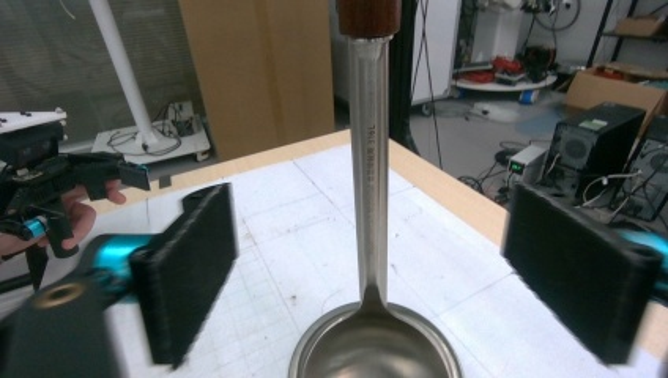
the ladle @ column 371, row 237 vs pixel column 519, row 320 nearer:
the ladle @ column 371, row 237
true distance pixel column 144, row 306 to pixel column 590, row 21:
3.416 meters
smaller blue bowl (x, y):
smaller blue bowl not visible
